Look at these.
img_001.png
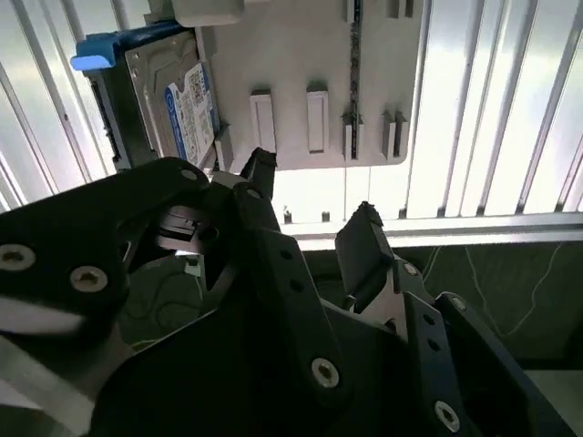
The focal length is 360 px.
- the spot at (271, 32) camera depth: 28.0 cm
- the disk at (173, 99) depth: 20.6 cm
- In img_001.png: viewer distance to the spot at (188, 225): 10.2 cm
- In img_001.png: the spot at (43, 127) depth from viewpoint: 33.5 cm
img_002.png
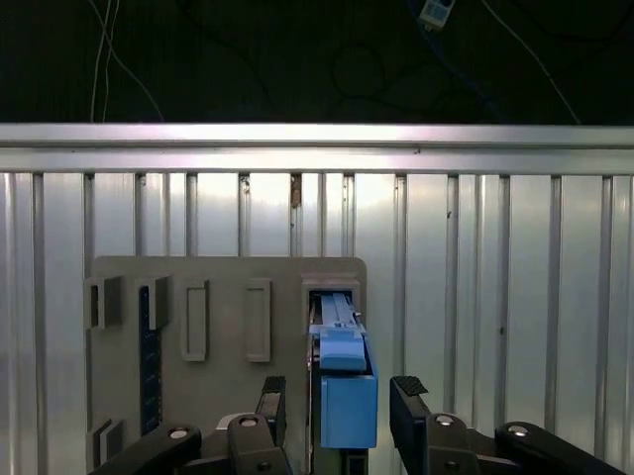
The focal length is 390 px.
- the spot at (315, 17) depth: 110.2 cm
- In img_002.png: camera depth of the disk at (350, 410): 14.2 cm
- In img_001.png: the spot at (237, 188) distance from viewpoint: 11.3 cm
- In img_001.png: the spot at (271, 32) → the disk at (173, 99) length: 11.9 cm
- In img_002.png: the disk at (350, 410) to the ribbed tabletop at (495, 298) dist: 20.4 cm
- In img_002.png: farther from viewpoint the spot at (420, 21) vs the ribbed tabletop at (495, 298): the spot at (420, 21)
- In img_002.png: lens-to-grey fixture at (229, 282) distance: 29.3 cm
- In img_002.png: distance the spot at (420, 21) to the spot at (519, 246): 102.7 cm
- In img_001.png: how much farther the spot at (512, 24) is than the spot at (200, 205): 17.6 cm
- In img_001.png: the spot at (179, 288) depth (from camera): 152.9 cm
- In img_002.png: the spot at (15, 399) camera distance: 30.4 cm
